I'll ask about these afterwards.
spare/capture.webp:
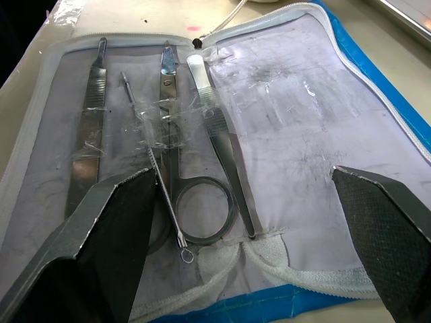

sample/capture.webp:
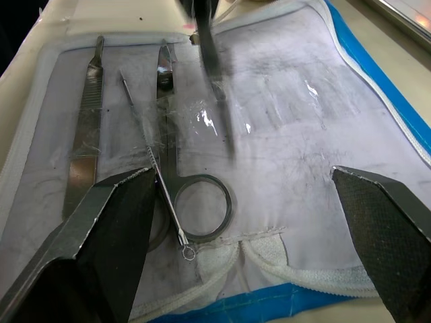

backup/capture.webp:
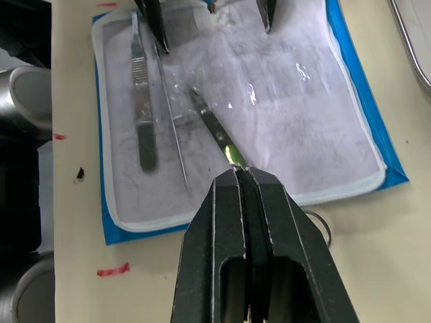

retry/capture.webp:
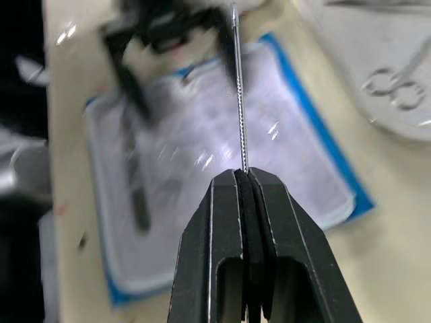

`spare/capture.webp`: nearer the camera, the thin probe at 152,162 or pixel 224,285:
pixel 224,285
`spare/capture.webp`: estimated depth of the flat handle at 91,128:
12.7 centimetres
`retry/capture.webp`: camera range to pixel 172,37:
21.2 centimetres
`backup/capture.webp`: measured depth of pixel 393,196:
15.7 centimetres
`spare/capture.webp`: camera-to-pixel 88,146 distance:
12.1 centimetres
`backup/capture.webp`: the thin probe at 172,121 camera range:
17.5 centimetres
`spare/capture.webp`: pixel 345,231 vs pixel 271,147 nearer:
pixel 345,231
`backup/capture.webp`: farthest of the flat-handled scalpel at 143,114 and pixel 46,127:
pixel 46,127
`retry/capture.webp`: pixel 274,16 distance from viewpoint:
25.5 centimetres
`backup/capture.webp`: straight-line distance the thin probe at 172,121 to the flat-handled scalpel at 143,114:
2.1 centimetres
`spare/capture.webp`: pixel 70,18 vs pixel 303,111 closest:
pixel 303,111
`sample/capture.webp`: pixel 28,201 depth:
11.0 centimetres
